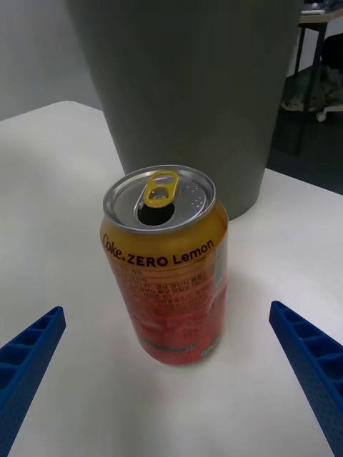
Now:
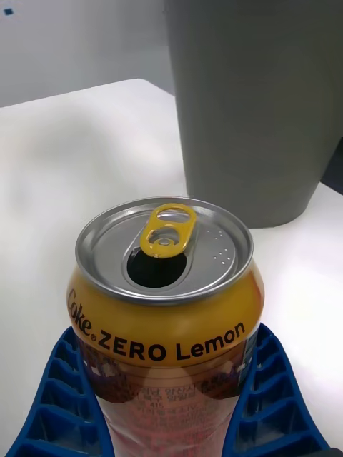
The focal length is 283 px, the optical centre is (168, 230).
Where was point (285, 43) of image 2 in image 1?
[202, 15]
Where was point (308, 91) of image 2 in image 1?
[236, 67]
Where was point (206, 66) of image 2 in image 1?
[123, 55]
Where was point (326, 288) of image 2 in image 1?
[299, 271]
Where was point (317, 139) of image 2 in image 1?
[255, 119]
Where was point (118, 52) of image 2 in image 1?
[37, 80]
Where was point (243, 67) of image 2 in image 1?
[163, 48]
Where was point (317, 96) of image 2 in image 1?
[247, 71]
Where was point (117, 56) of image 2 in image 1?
[36, 84]
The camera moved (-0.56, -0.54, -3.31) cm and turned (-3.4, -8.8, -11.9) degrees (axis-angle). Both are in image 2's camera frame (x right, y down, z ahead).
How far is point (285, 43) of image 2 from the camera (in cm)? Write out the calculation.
Match in image 1: (202, 15)
Lens distortion: too large to triangulate
Depth by eye ≈ 18.8 cm
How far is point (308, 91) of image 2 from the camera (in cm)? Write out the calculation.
Match in image 1: (236, 67)
Lens distortion: too large to triangulate
Depth by eye ≈ 21.2 cm
